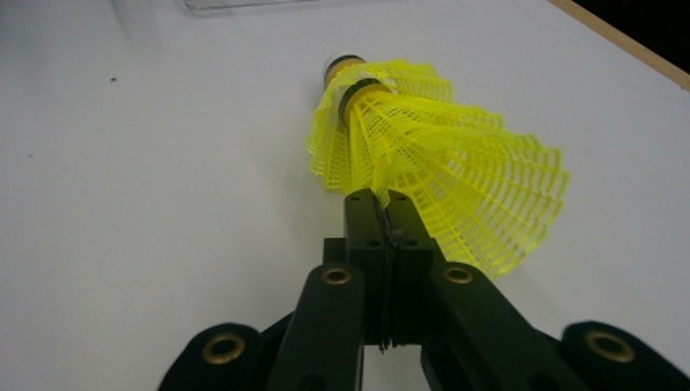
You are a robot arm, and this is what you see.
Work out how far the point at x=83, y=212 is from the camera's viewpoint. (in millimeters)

133 millimeters.

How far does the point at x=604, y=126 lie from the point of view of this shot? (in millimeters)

233 millimeters.

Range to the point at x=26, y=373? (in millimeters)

101 millimeters.

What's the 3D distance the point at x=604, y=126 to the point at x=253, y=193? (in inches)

9.1 inches.

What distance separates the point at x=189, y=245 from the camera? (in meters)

0.132 meters.

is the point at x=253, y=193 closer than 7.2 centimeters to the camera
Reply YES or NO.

NO.

